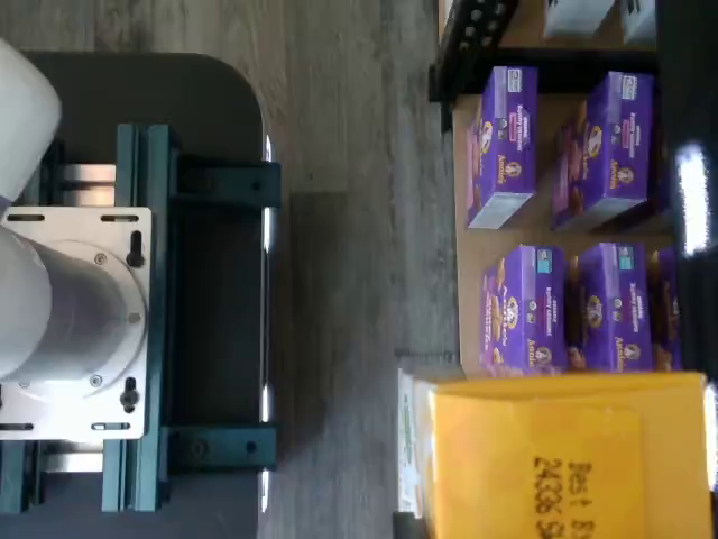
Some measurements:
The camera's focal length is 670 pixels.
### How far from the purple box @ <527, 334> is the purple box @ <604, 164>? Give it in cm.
That's roughly 20.6 cm.

